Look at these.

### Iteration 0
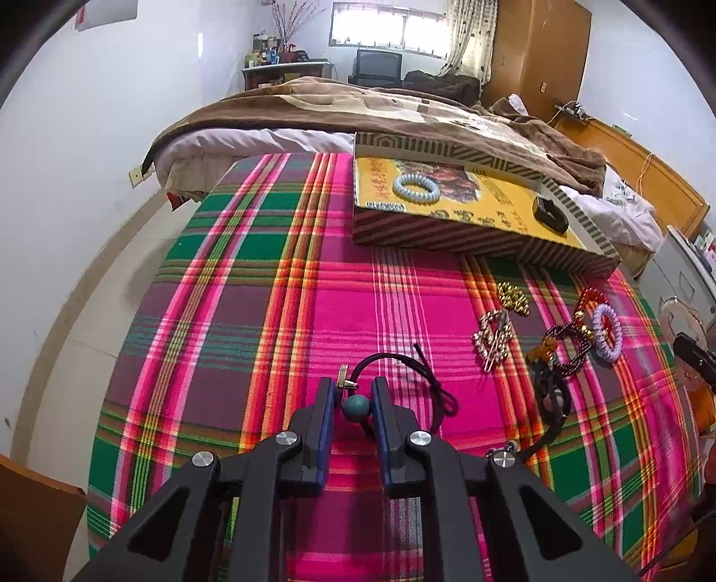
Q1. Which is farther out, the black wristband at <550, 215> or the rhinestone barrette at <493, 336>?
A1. black wristband

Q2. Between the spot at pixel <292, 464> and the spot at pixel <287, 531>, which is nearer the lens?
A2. spot at pixel <292, 464>

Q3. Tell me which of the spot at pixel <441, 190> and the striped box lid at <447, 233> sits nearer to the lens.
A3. striped box lid at <447, 233>


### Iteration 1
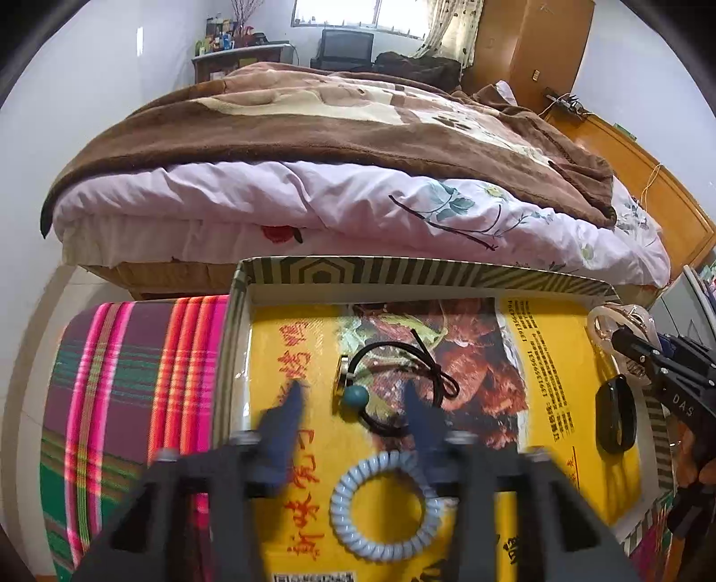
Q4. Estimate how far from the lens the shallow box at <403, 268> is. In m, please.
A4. 0.158


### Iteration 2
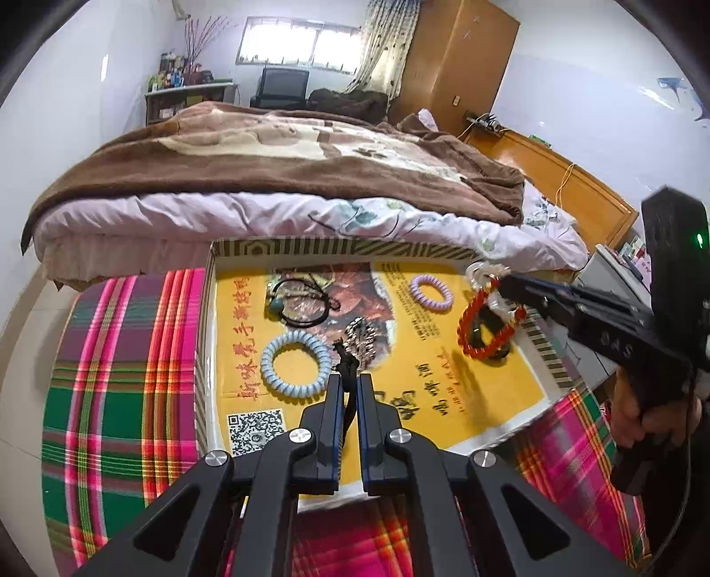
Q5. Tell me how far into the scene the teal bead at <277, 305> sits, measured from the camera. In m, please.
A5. 0.224

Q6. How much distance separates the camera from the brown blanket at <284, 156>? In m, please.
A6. 0.682

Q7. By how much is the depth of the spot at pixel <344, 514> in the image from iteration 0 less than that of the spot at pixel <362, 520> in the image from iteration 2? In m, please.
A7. 0.033


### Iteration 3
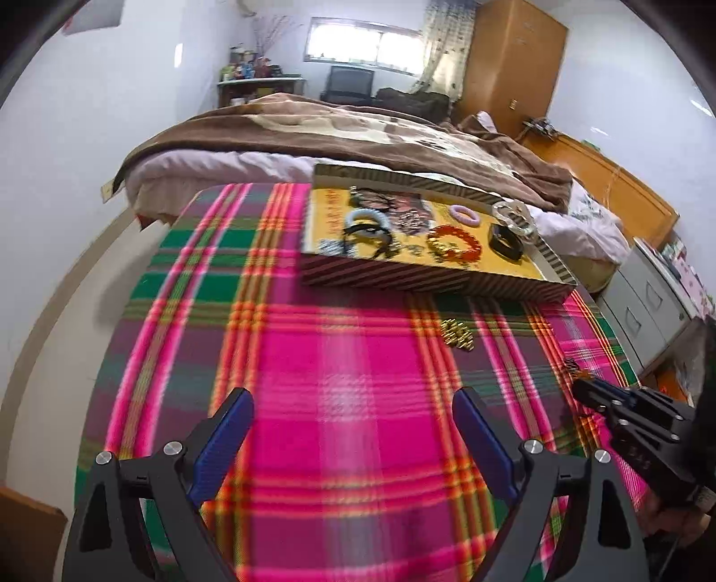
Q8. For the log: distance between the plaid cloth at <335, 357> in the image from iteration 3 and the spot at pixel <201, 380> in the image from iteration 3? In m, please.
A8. 0.094


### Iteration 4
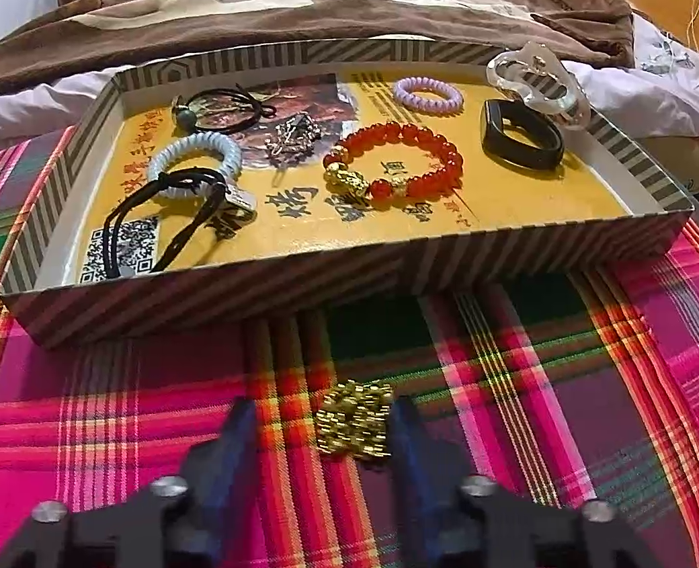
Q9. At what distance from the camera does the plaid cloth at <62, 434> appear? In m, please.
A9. 0.113

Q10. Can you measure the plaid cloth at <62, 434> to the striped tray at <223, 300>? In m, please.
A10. 0.078

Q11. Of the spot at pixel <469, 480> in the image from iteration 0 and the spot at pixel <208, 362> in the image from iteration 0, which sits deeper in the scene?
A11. spot at pixel <208, 362> in the image from iteration 0

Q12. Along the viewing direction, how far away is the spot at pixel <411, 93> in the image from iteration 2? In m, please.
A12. 1.739

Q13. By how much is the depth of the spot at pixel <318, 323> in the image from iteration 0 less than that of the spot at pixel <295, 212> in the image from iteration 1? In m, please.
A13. 0.196

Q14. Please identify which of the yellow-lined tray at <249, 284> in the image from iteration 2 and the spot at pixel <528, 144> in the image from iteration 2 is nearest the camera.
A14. yellow-lined tray at <249, 284> in the image from iteration 2

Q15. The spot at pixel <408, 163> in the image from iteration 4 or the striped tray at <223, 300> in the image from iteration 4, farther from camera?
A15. spot at pixel <408, 163> in the image from iteration 4

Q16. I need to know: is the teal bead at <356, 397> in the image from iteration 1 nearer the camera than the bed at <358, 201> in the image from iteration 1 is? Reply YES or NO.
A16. YES

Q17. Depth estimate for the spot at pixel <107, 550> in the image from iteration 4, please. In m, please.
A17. 0.056

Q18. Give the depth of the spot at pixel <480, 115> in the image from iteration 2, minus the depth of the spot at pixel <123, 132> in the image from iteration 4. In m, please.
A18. 1.329

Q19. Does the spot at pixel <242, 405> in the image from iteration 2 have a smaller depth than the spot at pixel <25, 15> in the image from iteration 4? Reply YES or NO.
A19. YES

